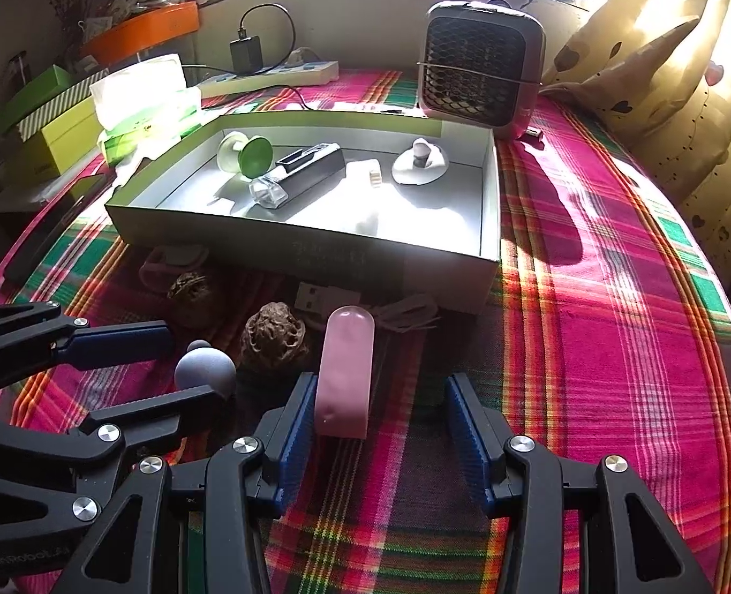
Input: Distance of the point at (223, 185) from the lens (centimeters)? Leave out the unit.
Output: 22.7
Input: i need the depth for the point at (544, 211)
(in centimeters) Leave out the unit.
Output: 20.0
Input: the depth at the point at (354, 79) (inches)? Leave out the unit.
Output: 17.1
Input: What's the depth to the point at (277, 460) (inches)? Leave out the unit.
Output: 2.9
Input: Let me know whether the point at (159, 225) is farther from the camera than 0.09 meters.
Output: yep
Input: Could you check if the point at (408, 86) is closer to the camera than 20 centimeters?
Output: nope
